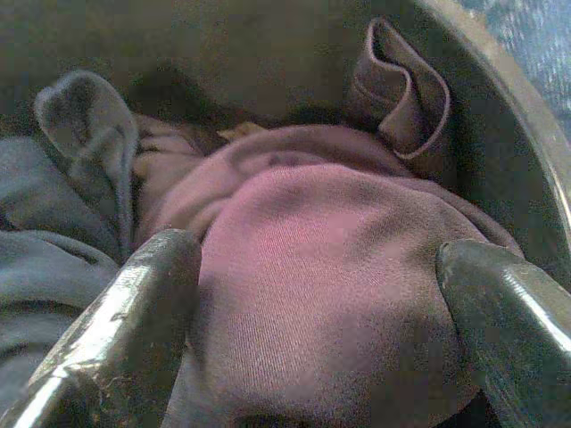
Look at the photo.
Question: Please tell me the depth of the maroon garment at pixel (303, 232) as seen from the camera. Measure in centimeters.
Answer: 10.1cm

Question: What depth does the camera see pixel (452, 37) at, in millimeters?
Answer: 134mm

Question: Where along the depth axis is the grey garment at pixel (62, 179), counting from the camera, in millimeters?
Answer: 168mm

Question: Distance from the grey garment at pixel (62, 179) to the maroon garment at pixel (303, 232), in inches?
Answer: 5.1in

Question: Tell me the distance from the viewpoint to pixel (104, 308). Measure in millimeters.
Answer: 64mm

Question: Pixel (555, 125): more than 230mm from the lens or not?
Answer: no

